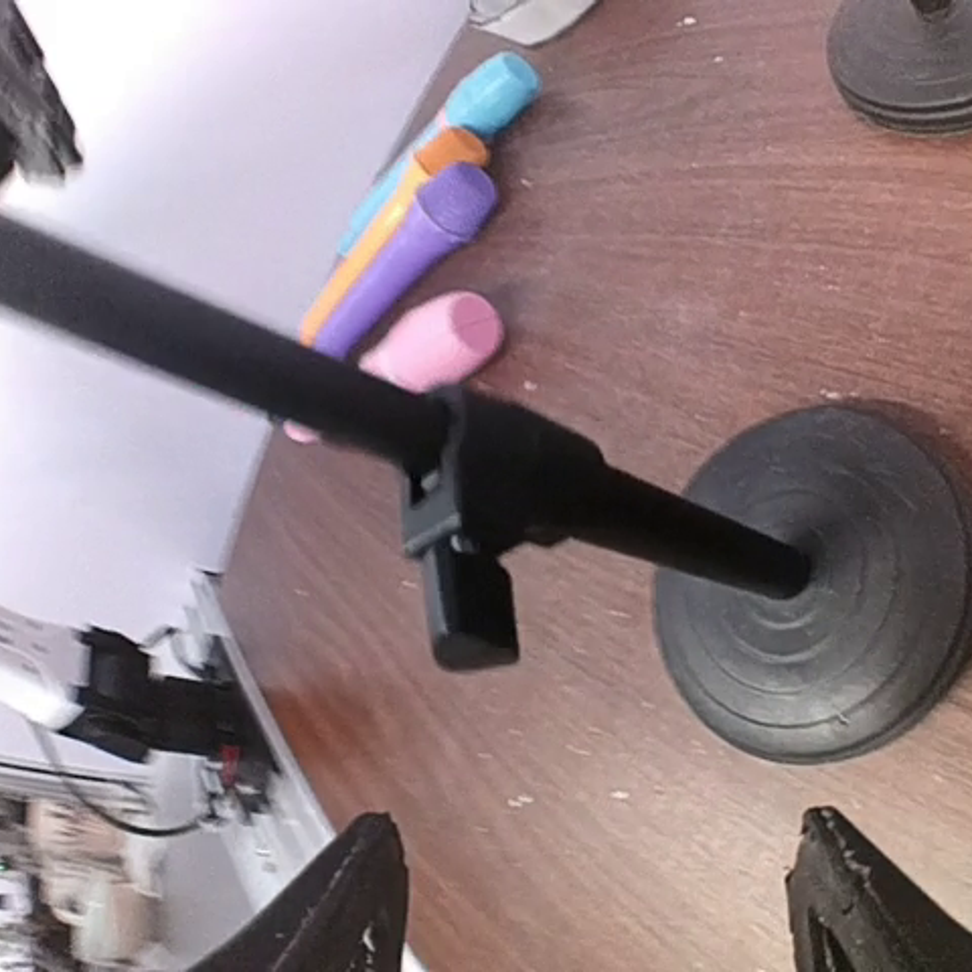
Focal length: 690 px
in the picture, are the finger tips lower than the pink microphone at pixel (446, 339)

Yes.

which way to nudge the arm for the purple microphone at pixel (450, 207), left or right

Hmm, left.

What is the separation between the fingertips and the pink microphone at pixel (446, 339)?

Something like 282 millimetres.

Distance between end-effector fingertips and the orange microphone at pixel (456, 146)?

427 millimetres in a straight line.

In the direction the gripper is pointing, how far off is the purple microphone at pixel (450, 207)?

359 millimetres or so.

